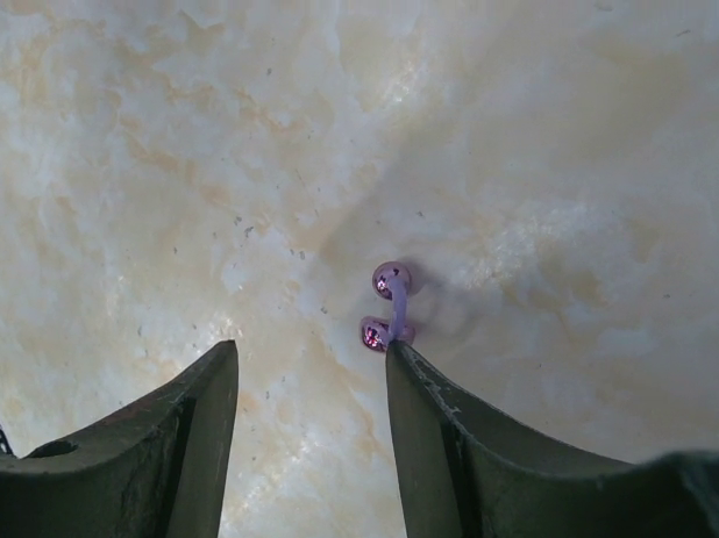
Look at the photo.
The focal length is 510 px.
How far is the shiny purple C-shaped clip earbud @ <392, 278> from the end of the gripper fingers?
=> ~3.9 centimetres
